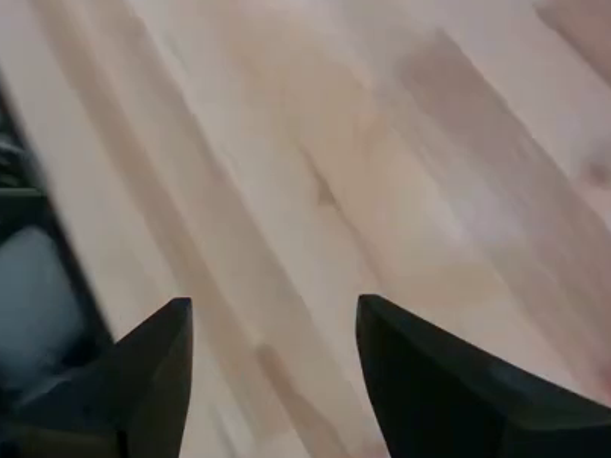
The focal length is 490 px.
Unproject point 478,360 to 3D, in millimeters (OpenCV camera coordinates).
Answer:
(26, 20, 78)

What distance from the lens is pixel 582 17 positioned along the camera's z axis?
0.215 meters

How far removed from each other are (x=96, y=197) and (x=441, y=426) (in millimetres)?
316

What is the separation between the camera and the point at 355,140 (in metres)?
0.255

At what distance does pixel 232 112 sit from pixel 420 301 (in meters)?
0.148

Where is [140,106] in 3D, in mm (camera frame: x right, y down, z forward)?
(-110, -81, 319)

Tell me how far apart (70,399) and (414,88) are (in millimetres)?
220

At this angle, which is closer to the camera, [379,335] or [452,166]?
[379,335]

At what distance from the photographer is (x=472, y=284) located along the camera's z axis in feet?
0.761

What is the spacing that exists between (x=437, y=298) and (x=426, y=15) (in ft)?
0.432

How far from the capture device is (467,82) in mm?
233

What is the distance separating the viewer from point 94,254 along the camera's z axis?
33.8 centimetres

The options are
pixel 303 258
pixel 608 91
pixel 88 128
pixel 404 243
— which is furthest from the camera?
pixel 88 128

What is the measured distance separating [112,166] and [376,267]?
0.197 metres

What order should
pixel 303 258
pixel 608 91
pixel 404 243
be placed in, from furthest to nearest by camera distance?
1. pixel 303 258
2. pixel 404 243
3. pixel 608 91

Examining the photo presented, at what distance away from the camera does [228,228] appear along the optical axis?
0.289 meters

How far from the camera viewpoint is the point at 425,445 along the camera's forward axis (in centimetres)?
8.0

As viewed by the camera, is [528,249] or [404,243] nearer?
[528,249]

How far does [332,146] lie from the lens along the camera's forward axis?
26.1 cm

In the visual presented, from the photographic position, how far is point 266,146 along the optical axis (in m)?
0.278

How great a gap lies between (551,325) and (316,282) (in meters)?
0.107

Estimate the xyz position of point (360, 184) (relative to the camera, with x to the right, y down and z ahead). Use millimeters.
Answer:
(26, -22, 255)

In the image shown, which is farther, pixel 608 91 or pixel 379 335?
pixel 608 91
